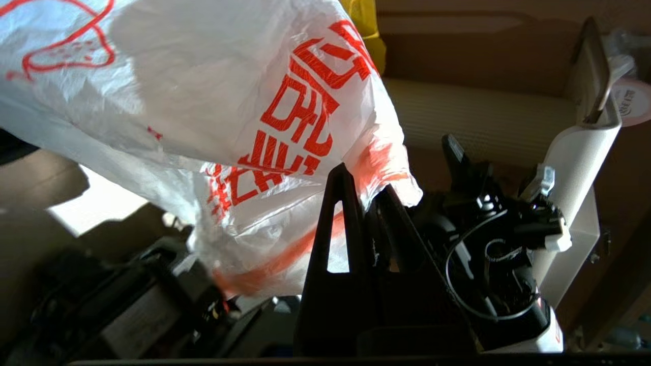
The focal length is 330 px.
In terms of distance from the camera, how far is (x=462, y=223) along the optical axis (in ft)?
1.560

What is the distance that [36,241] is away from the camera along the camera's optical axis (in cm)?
55.6

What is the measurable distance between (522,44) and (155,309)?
3.070 feet

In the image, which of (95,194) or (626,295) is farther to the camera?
(626,295)

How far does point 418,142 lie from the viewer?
0.757m

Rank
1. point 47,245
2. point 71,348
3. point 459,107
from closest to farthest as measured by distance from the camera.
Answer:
1. point 71,348
2. point 47,245
3. point 459,107

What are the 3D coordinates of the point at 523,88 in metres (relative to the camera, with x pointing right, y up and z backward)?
(0.497, 0.247, -0.827)

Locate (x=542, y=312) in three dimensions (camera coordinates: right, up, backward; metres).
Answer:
(0.335, -0.194, -0.509)

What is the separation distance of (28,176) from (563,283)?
3.203 feet

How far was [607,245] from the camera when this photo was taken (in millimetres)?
980

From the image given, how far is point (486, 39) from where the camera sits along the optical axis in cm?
81.5

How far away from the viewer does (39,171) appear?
0.543 m

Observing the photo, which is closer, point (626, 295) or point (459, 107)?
point (459, 107)

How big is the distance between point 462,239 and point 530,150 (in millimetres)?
311

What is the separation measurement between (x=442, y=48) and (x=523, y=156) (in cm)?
38.7

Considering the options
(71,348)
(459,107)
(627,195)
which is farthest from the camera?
(627,195)

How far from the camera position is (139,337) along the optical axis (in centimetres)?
46.5

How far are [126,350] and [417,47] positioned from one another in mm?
916

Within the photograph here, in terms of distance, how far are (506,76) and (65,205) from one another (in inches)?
39.41

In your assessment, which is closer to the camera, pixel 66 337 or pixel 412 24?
pixel 66 337

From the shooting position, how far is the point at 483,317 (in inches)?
19.31

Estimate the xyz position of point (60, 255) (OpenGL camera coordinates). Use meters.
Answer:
(-0.464, -0.121, -0.579)

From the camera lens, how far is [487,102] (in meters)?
0.706
